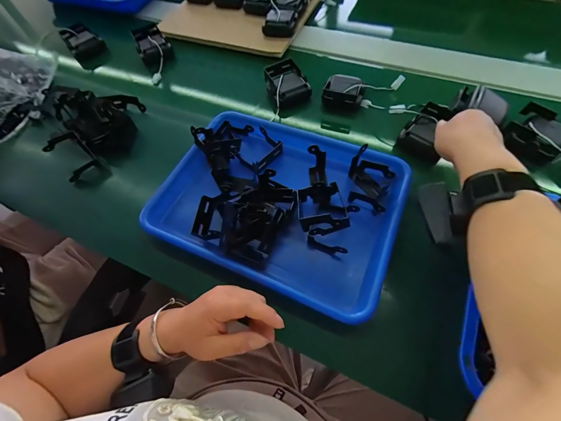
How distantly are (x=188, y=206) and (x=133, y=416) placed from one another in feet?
0.863

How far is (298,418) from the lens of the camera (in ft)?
1.236

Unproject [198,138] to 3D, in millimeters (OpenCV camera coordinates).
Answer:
(-131, -115, 431)

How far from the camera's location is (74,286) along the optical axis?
612 millimetres

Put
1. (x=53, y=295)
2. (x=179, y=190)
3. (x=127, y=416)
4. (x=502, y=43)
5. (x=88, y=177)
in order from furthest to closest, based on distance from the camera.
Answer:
1. (x=502, y=43)
2. (x=53, y=295)
3. (x=88, y=177)
4. (x=179, y=190)
5. (x=127, y=416)

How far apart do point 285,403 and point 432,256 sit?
29.4 cm

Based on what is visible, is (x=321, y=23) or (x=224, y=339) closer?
(x=224, y=339)

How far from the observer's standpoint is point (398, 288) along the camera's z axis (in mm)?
320

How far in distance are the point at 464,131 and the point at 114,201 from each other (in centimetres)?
63.6

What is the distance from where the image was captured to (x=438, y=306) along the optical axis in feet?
0.969

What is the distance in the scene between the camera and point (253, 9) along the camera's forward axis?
2.132ft

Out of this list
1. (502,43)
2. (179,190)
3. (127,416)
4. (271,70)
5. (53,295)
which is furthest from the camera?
(502,43)

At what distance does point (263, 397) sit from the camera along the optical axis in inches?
15.49

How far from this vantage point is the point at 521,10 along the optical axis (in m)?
0.698

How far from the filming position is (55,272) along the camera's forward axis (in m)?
0.604

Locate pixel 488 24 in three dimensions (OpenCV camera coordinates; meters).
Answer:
(0.570, -0.510, 0.732)

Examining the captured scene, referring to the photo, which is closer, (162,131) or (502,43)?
(162,131)

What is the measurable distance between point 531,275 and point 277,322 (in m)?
0.217

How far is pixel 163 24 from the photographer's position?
0.671 meters

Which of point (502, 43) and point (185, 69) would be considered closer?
point (185, 69)

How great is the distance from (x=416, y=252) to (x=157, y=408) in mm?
319

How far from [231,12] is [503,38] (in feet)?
2.472

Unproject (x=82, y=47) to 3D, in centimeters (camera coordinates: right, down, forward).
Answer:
(-49.1, -40.4, 66.4)
